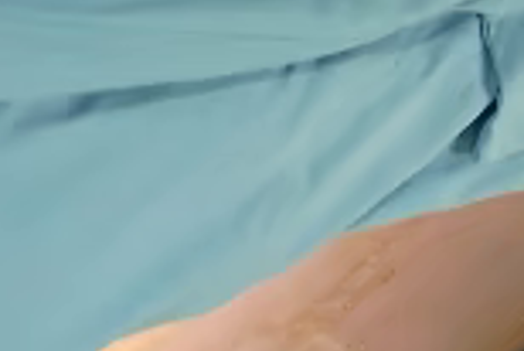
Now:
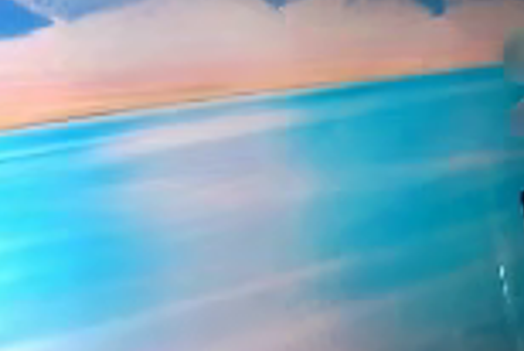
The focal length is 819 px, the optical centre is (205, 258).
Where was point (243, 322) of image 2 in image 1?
[321, 234]
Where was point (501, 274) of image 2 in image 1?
out of view
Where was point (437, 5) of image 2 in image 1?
out of view
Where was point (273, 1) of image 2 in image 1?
out of view
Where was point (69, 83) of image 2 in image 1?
out of view
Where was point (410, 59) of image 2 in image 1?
out of view
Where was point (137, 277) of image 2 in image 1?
[180, 191]
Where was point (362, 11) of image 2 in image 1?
out of view
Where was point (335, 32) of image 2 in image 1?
out of view
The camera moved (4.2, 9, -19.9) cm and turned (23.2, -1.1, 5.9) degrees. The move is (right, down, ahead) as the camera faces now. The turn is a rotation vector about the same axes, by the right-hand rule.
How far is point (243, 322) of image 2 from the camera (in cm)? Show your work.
In image 1: (321, 234)
Lens distortion: small
Without the rotation = (321, 234) rotated by (-23.2, 1.1, -5.9) degrees = (361, 567)
Disparity in y = 567 - 322 = 245 px
Pixels from centre = 567 - 258 = 309 px
Depth = (focal length * move down - pixels from centre * move ahead) / disparity = (819 * 9 - 309 * (-19.9)) / 245 = (7371 - (-6149.1)) / 245 = 13520.1 / 245 = 55.2 cm
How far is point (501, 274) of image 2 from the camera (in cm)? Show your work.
In image 1: out of view, so can't triangulate
Depth ≈ 76.0 cm
